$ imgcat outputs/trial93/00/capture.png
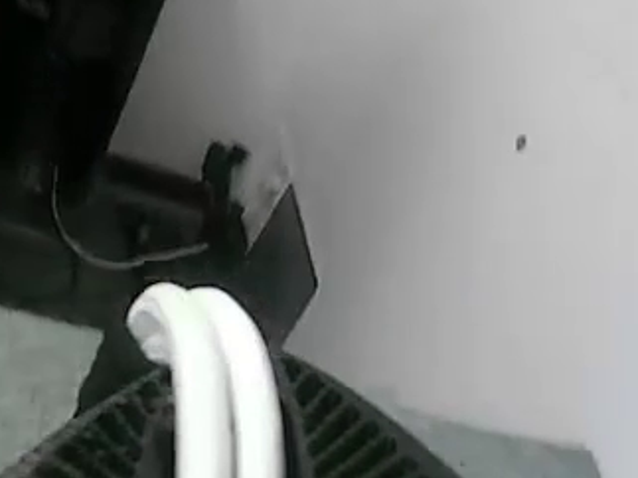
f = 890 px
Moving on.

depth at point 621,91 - 86 cm.
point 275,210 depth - 169 cm.
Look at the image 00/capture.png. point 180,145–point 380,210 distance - 92 cm.
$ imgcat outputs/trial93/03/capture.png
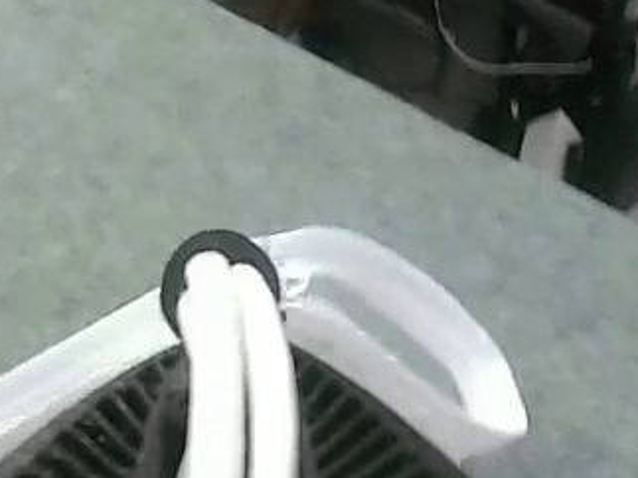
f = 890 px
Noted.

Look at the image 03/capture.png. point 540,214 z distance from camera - 53 cm.
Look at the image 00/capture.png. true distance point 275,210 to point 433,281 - 63 cm.
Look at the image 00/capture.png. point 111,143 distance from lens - 214 cm.
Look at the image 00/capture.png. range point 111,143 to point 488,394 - 143 cm.
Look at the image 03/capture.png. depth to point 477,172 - 53 cm.
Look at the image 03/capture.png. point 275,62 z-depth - 53 cm.
